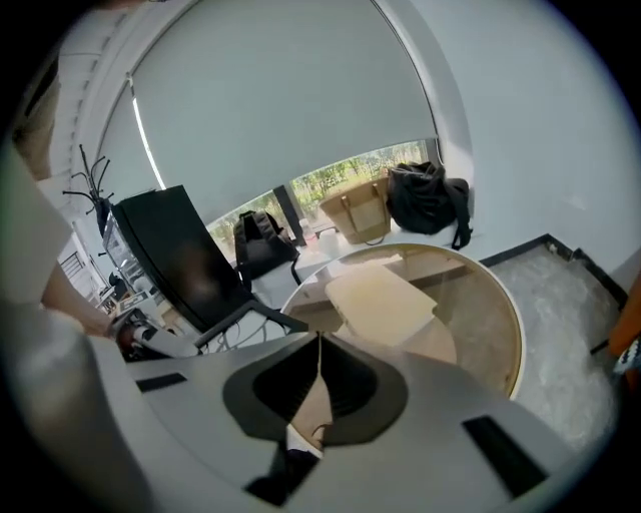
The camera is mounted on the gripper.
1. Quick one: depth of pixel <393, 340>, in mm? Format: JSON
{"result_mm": 225}
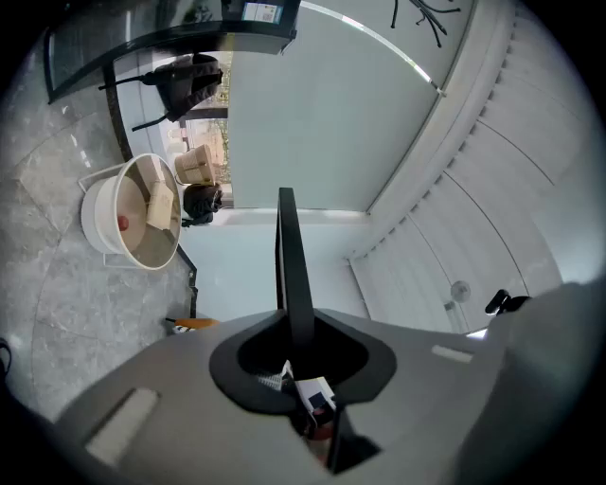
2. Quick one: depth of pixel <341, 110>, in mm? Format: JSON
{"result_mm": 840}
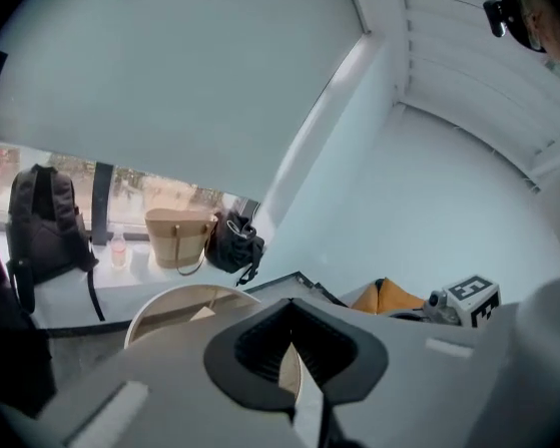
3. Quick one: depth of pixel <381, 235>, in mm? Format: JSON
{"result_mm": 1487}
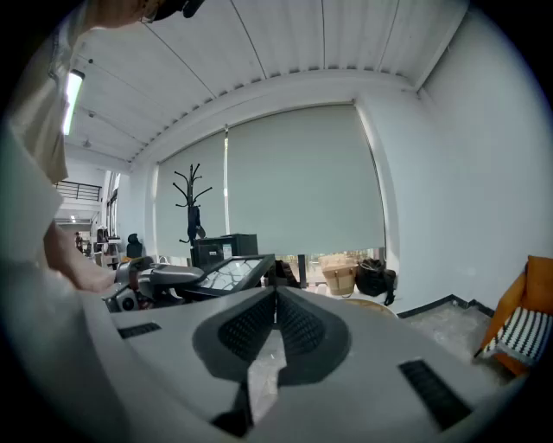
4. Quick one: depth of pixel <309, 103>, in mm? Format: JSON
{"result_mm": 1286}
